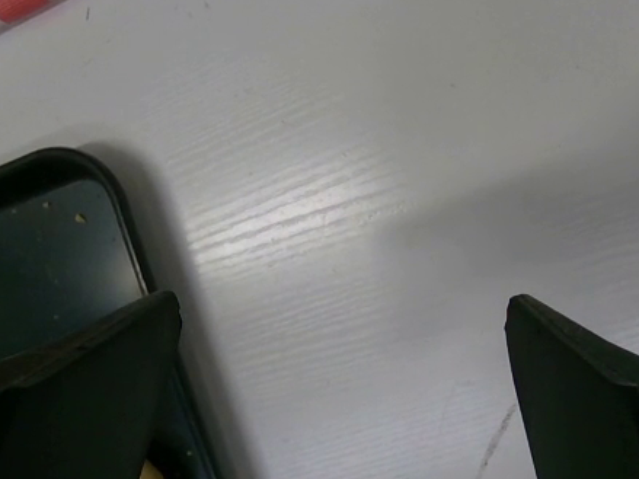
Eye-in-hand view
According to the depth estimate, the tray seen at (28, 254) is 327 mm from the camera.
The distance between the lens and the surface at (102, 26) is 300 mm.
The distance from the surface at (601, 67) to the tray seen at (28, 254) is 308 mm.
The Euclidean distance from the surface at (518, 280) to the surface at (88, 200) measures 225 mm.
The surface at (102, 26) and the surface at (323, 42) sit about 119 mm from each other.
